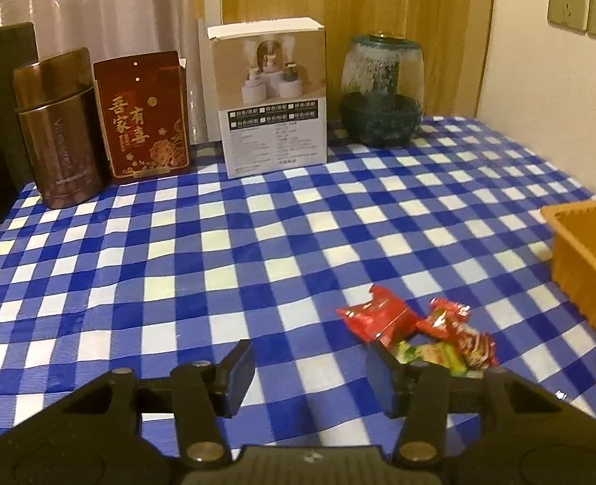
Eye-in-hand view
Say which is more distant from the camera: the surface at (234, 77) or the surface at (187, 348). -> The surface at (234, 77)
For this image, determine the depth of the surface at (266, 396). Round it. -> 22 centimeters
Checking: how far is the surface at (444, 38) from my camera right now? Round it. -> 55 centimeters
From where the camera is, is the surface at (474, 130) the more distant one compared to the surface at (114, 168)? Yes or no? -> Yes
